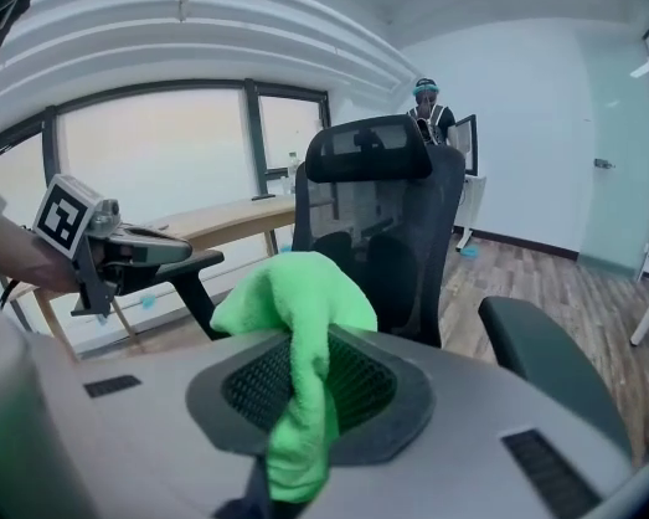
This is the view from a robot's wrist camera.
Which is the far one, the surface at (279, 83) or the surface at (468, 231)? surface at (468, 231)
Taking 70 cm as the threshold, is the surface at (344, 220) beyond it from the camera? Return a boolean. False
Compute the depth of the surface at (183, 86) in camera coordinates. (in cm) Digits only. 76.7
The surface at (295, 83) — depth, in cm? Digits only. 120.6
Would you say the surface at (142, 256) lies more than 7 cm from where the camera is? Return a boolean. True
